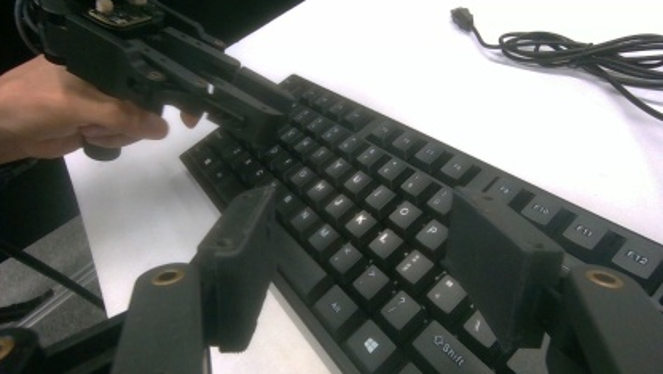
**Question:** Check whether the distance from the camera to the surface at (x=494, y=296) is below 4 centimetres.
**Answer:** no

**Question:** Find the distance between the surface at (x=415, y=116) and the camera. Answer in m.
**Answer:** Approximately 0.26 metres.

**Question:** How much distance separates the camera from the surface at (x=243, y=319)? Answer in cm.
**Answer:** Roughly 7 centimetres.

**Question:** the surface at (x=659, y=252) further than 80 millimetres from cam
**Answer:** yes

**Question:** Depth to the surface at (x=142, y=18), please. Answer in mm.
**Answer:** The camera is 204 millimetres from the surface at (x=142, y=18).

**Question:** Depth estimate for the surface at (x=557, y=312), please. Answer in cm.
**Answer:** Its depth is about 7 centimetres.

